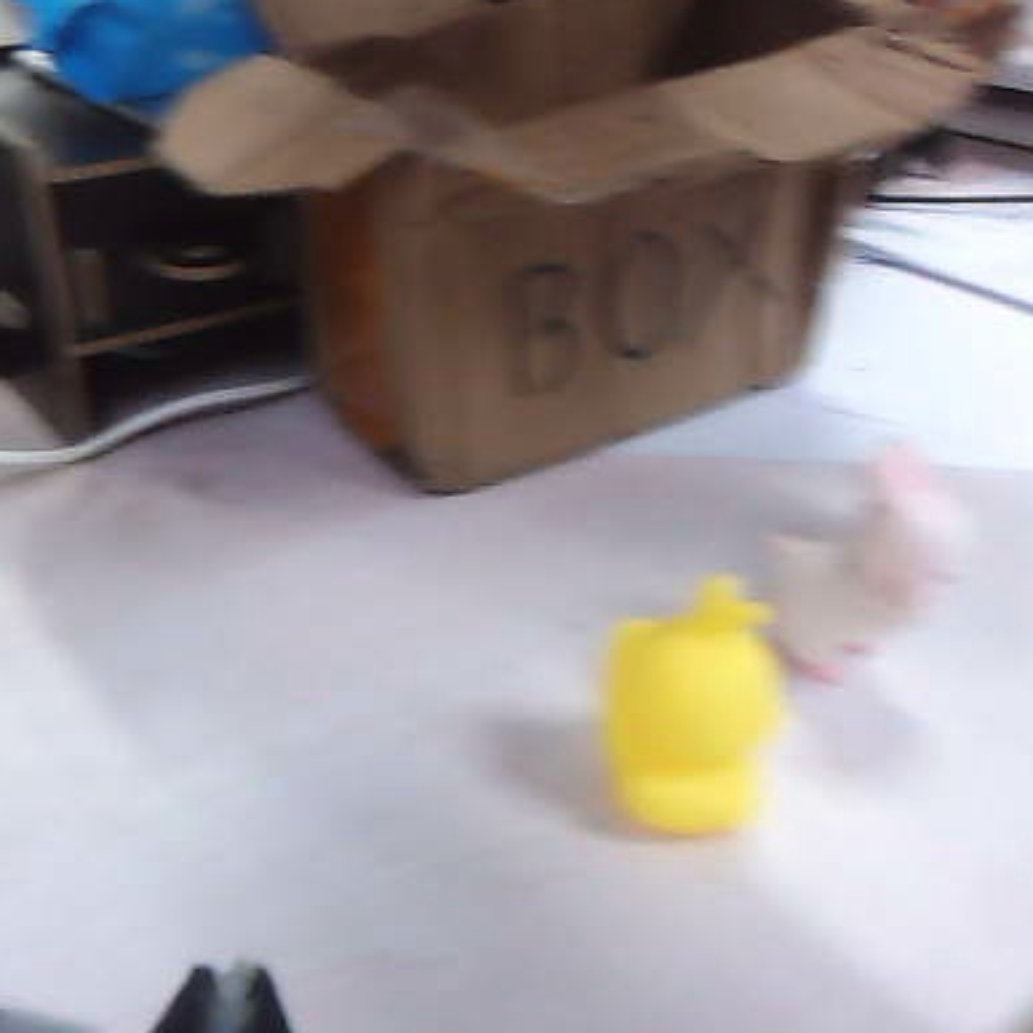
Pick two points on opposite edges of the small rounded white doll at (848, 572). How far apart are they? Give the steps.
Real span ≈ 5.9 cm
Edges: (775, 631), (946, 494)
Apparent span = √((946 − 775)² + (631 − 494)²) = 219 px
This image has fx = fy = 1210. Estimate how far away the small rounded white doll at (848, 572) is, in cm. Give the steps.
Distance from the camera = focal length × real span / apparent span = 1210 × 5.9 / 219 = 32.6 cm
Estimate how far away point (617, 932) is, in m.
0.272
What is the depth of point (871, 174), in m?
0.707
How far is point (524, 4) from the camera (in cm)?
46.2
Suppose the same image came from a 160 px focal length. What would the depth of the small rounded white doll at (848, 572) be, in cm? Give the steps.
Distance from the camera = focal length × real span / apparent span = 160 × 5.9 / 219 = 4.3 cm
